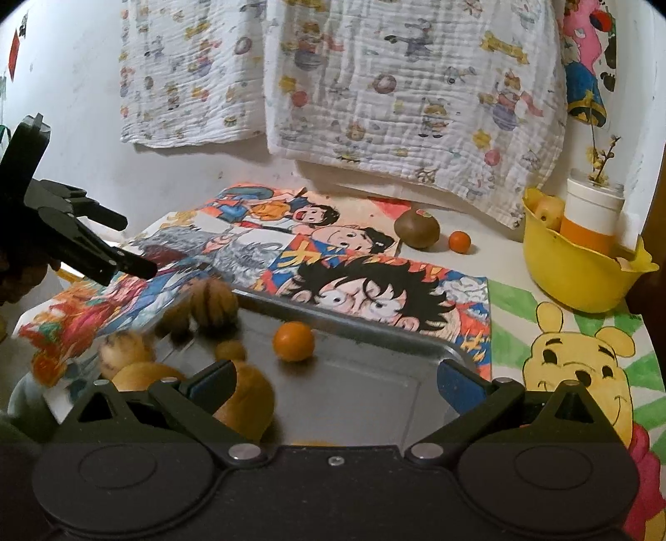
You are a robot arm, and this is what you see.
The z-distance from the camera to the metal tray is 24 cm.
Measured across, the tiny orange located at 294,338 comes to 4 cm.
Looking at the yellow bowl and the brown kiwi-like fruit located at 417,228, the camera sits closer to the yellow bowl.
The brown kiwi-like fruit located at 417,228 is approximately 6 cm in width.
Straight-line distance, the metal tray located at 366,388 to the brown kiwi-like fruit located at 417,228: 25 cm.
